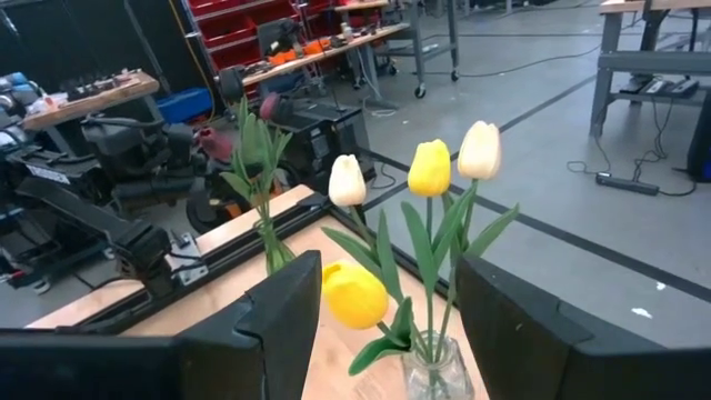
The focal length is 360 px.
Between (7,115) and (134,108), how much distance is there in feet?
2.719

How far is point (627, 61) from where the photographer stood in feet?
6.973

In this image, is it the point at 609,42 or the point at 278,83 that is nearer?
the point at 609,42

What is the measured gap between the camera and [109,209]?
0.596 m

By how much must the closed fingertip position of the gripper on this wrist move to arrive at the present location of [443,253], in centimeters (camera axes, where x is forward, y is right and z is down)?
(20.7, 6.5, 2.7)

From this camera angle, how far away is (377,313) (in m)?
0.205

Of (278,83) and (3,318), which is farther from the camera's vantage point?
(278,83)

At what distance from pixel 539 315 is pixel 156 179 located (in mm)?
561

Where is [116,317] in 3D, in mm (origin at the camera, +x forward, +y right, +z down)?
(659, -447, 213)

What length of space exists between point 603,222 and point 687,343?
685 mm

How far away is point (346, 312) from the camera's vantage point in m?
0.200

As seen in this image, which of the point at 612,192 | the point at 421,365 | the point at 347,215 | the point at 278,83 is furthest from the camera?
the point at 278,83

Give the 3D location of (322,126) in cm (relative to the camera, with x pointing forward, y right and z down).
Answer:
(236.4, -22.9, -49.9)

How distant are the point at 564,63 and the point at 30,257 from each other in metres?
4.933

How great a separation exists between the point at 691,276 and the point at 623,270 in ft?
0.739

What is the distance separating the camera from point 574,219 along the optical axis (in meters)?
1.855

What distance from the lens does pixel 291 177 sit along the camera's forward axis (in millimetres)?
2478

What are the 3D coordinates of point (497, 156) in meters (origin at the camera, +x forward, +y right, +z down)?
(0.287, 0.112, -0.037)

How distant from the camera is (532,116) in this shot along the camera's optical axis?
2954 millimetres

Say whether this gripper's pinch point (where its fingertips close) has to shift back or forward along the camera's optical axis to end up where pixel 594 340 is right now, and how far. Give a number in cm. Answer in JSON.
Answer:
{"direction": "back", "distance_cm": 5.1}

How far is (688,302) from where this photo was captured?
4.427ft

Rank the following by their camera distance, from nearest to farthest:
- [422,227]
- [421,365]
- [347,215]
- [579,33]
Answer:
[422,227] < [421,365] < [347,215] < [579,33]

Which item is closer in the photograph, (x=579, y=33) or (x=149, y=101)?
(x=149, y=101)

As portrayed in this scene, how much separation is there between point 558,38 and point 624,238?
391.6 cm

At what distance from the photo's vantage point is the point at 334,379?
0.486 meters

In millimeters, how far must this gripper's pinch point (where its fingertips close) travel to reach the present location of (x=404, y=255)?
532

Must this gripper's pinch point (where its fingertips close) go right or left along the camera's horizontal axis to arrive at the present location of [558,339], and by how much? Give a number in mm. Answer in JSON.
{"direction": "right", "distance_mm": 24}
